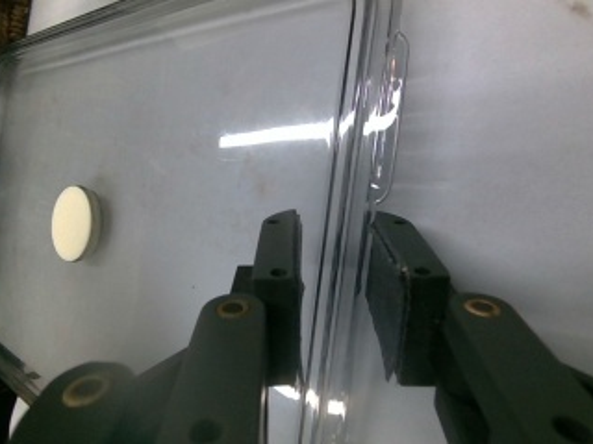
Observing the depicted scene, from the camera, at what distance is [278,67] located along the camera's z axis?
121mm

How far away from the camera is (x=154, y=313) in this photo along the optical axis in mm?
162

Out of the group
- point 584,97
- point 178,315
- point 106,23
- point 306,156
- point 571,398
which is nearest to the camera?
point 571,398

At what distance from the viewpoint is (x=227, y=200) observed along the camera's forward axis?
5.32 inches

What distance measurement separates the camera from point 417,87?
10.5cm

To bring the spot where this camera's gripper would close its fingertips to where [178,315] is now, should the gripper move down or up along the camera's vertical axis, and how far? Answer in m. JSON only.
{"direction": "down", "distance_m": 0.028}

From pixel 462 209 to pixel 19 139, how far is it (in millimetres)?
282

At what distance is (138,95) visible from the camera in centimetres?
18.3

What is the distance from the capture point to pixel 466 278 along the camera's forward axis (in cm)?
9.6

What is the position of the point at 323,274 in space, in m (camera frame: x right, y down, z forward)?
(0.007, 0.013, 0.101)

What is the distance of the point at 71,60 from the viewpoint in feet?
0.742

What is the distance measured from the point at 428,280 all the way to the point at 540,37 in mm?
65

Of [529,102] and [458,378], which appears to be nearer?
[458,378]

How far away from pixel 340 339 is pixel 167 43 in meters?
0.144

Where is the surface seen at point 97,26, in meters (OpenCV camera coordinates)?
(-0.104, -0.102, 0.209)

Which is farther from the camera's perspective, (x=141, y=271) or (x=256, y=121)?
(x=141, y=271)

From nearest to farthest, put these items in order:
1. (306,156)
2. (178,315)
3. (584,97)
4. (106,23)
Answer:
(584,97), (306,156), (178,315), (106,23)

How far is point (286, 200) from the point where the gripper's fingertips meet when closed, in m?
0.017

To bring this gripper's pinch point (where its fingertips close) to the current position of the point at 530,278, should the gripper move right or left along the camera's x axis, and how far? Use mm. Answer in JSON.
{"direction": "right", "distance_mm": 42}

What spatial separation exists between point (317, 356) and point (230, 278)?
0.041m

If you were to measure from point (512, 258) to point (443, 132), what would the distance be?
0.114 ft

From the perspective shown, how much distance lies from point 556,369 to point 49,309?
233 mm

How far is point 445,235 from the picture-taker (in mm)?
100

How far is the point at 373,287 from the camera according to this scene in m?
0.088

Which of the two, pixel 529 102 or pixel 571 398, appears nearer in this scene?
pixel 571 398

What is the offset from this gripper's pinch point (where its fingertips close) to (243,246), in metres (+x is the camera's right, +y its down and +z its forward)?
(-0.026, 0.001, 0.013)

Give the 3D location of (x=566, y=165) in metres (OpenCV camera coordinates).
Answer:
(0.058, -0.012, 0.086)
